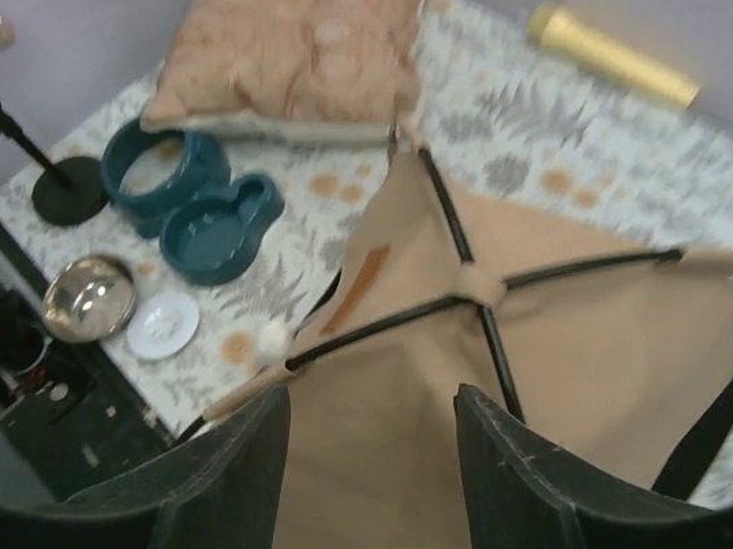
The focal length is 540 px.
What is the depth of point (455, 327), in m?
0.244
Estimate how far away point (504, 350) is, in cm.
23.8
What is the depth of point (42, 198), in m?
0.730
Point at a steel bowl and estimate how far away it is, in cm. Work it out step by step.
Position in the image: (92, 294)
Edges: (44, 298), (135, 298)
Size in the image = 135 − 44 = 91 px
True size ≈ 10.9 cm
Distance from the camera = focal length × true size / size in the image = 540 × 10.9 / 91 = 64.7 cm
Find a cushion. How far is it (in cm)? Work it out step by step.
Position in the image: (298, 67)
Edges: (164, 68), (414, 68)
Size in the image = 414 − 164 = 250 px
True size ≈ 30.5 cm
Distance from the camera = focal length × true size / size in the image = 540 × 30.5 / 250 = 65.9 cm
